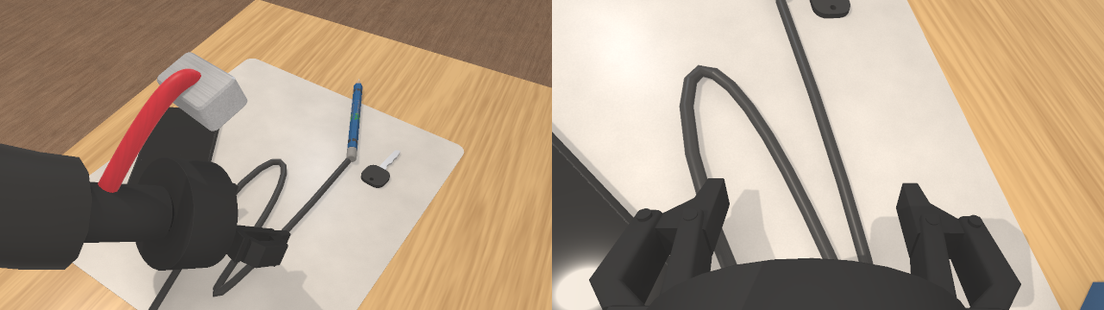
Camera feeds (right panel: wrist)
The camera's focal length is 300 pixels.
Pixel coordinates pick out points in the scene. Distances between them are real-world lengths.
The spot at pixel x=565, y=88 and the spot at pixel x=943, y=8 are 23cm apart.
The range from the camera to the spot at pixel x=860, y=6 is 20cm.
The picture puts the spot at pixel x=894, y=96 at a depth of 18cm.
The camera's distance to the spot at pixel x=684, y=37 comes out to 17cm.
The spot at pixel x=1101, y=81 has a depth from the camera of 22cm.
